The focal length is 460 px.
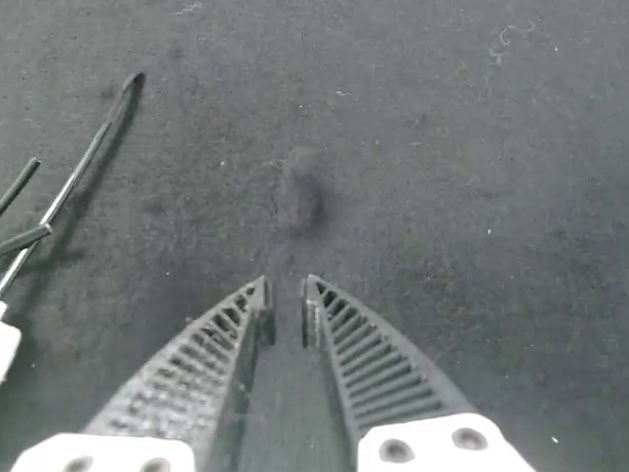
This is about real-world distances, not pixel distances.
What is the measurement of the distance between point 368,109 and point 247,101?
60mm

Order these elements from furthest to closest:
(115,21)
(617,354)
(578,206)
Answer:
(115,21)
(578,206)
(617,354)

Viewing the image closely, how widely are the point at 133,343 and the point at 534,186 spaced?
181 millimetres

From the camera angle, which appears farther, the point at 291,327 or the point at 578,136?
the point at 578,136

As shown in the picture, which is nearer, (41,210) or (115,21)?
(41,210)

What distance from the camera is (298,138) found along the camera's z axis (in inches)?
8.67

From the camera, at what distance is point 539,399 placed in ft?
0.568

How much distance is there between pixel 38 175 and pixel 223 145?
0.089m

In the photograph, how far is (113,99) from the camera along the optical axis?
23.5cm

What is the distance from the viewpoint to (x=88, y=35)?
0.826 ft

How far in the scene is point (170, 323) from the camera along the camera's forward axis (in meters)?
0.192

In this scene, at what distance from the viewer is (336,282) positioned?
19.4cm

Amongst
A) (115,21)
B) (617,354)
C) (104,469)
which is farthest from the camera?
(115,21)

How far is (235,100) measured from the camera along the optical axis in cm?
23.0

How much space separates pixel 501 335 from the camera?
18.2 centimetres

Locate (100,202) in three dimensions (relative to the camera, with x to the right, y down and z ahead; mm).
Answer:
(-98, -15, 214)

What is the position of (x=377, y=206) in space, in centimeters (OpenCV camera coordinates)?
(2.8, -1.3, 20.5)

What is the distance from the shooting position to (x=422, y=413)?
91 millimetres

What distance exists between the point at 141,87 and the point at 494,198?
0.179 metres

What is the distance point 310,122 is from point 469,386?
0.134 meters

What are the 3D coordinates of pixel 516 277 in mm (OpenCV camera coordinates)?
(82, 17, 190)

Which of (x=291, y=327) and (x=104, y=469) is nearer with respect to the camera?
(x=104, y=469)

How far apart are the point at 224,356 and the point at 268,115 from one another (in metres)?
0.151
